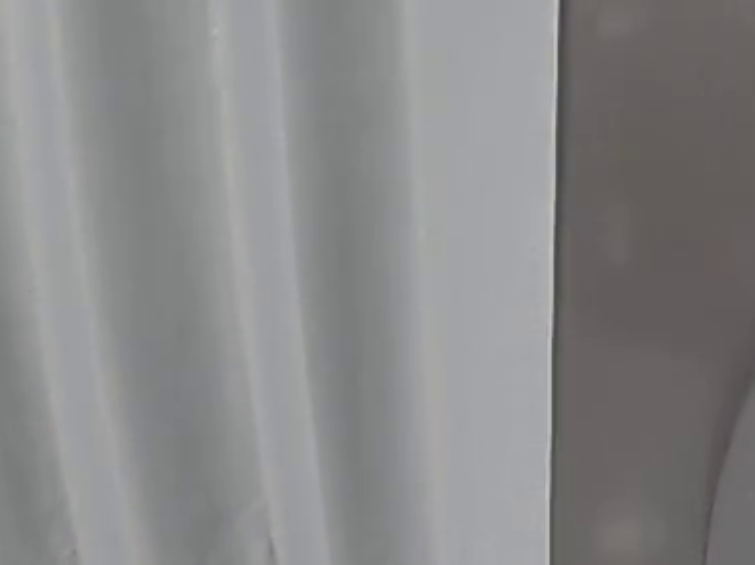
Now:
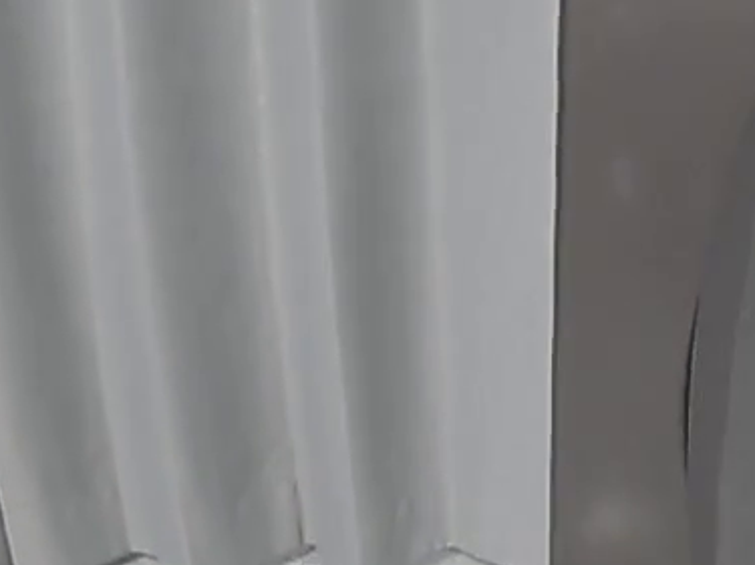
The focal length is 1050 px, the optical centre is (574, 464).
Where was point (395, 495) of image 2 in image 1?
[379, 562]
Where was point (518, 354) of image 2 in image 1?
[516, 409]
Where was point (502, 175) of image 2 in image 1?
[496, 205]
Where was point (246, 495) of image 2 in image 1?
[213, 557]
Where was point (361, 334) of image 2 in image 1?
[337, 385]
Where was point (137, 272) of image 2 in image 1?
[85, 314]
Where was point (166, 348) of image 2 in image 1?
[118, 400]
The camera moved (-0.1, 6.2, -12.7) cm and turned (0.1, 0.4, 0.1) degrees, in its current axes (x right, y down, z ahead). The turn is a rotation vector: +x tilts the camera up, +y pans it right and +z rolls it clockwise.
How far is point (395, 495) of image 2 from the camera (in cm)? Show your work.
Same point in image 1: (379, 562)
Lens distortion: small
With the camera's turn undone = (379, 562) rotated by (-0.1, -0.4, -0.1) degrees = (372, 564)
Shift in y = 564 - 495 = 69 px
Pixels from centre = 564 - 464 = 100 px
Depth = (focal length · move down - pixels from centre · move ahead) / shift = (1050 · 6.2 - 100 · (-12.7)) / 69 = (6510 - (-1270)) / 69 = 7780 / 69 = 112.8 cm
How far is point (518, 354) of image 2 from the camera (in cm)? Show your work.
Same point in image 1: (516, 409)
Lens distortion: small
With the camera's turn undone = (516, 409) rotated by (-0.1, -0.4, -0.1) degrees = (509, 411)
Shift in y = 411 - 354 = 57 px
Pixels from centre = 411 - 464 = -53 px
Depth = (focal length · move down - pixels from centre · move ahead) / shift = (1050 · 6.2 - (-53) · (-12.7)) / 57 = (6510 - 673.1) / 57 = 5836.9 / 57 = 102.4 cm
